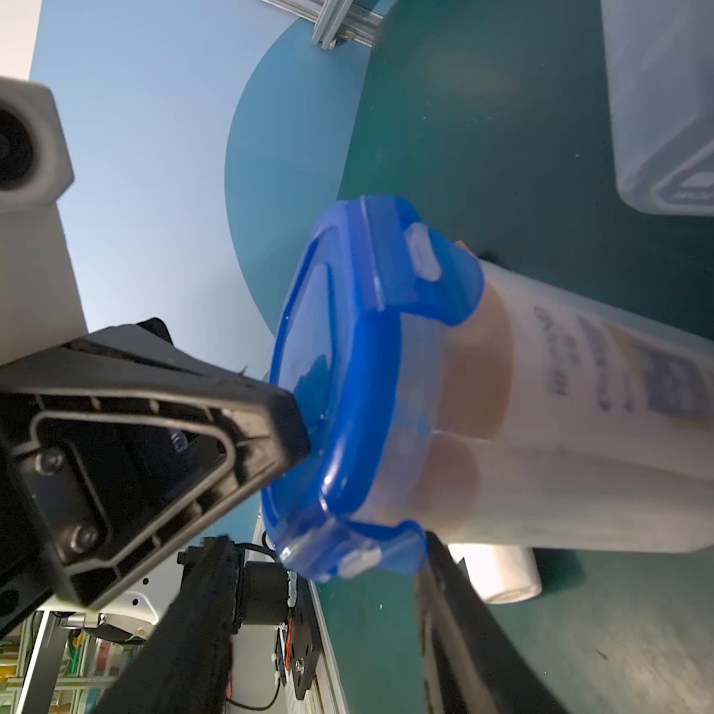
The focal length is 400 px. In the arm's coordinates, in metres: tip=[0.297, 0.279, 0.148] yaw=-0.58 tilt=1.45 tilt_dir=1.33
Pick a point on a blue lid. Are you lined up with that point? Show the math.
Blue lid: at (379, 269)
Spot straight below the gripper: (711, 612)
Gap right in the picture ≈ 0.055 m (measured parallel to the ground, though from here the point appears left of the landing spot)
Gap up in the picture ≈ 0.035 m
Picture right, in the arm's axes = (cos(yaw), sin(yaw)) = (cos(-0.58), sin(-0.58)) = (0.836, -0.548)
Picture up, in the arm's axes = (-sin(yaw), cos(yaw)) = (0.548, 0.836)
Move = gap right * picture right + gap up * picture up = 0.055 * (0.836, -0.548) + 0.035 * (0.548, 0.836) = (0.065, -0.001) m
Target = tip + move = (0.297, 0.279) + (0.065, -0.001) = (0.362, 0.278) m
Distance to move = sqrt(0.065^2 + (-0.001)^2) = 0.065 m
Lined up (within 0.02 m)? 0.065 >= 0.02, so no
